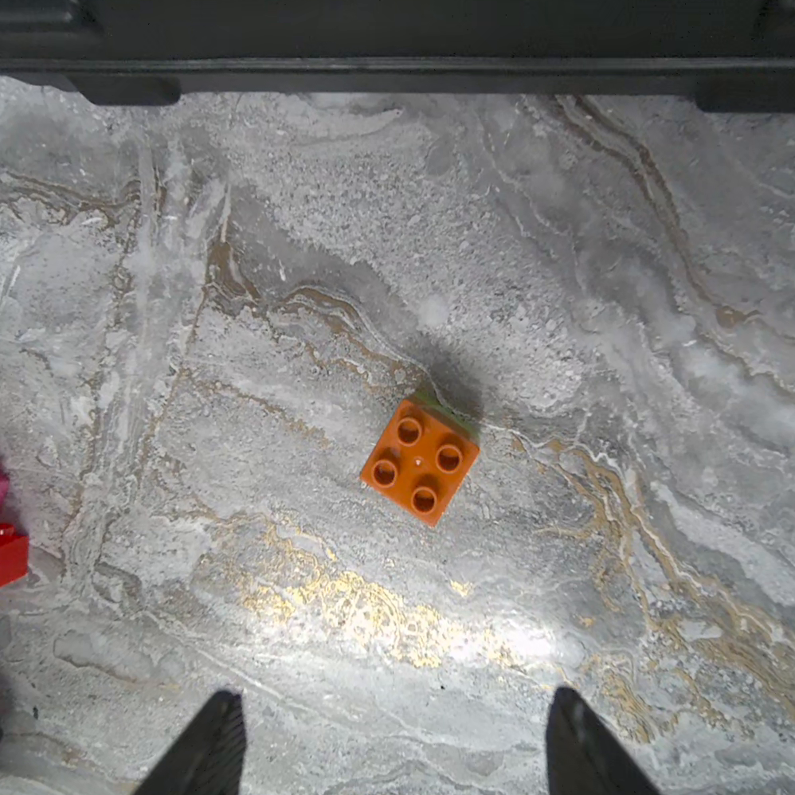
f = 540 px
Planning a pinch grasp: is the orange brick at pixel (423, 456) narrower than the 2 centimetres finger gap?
No.
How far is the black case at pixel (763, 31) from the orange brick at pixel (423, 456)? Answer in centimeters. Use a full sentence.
Between the black case at pixel (763, 31) and the orange brick at pixel (423, 456), the distance is 14.6 centimetres.
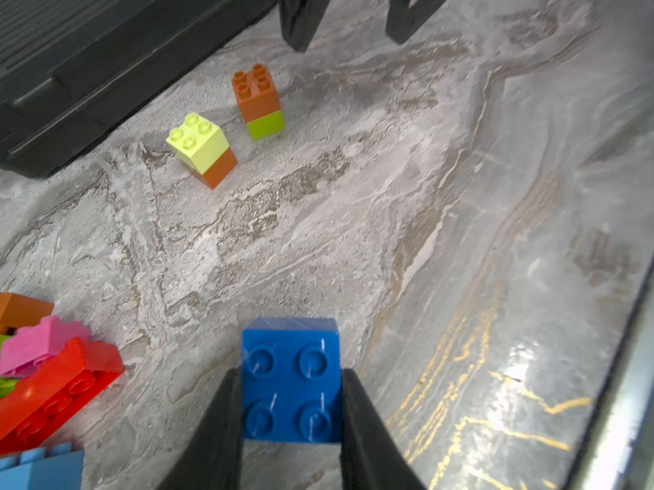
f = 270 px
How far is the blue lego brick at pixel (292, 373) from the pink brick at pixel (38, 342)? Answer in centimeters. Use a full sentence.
Between the blue lego brick at pixel (292, 373) and the pink brick at pixel (38, 342), the distance is 16.8 centimetres.
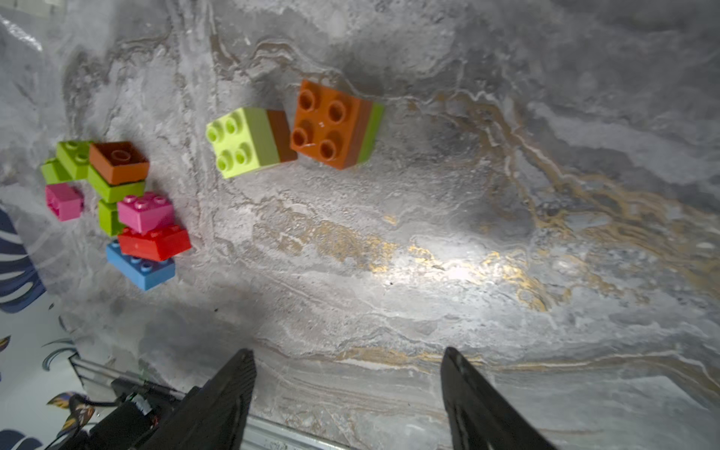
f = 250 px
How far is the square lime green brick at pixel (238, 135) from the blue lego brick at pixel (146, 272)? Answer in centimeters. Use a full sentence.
Between the square lime green brick at pixel (238, 135) and the blue lego brick at pixel (146, 272), the distance is 20.4 centimetres.
